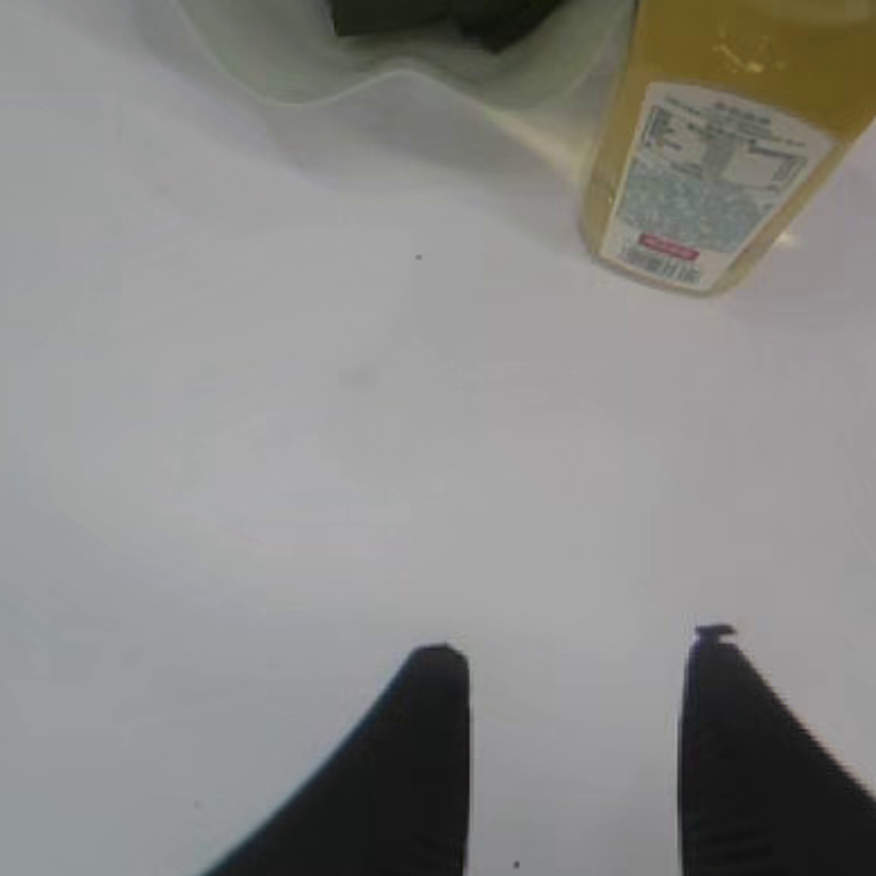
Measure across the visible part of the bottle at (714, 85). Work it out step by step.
True size ≈ 5.3 cm
Endpoints: (628, 61), (865, 127)
Size in pixels = √((865 − 628)² + (127 − 61)²) = 246 px
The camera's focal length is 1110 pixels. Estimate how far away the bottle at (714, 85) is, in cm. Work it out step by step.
Depth = focal length × true size / size in pixels = 1110 × 5.3 / 246 = 23.9 cm
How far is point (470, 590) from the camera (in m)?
0.336
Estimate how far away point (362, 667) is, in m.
0.329
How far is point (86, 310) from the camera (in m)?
0.338
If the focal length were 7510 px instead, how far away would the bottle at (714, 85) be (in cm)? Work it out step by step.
Depth = focal length × true size / size in pixels = 7510 × 5.3 / 246 = 161.8 cm
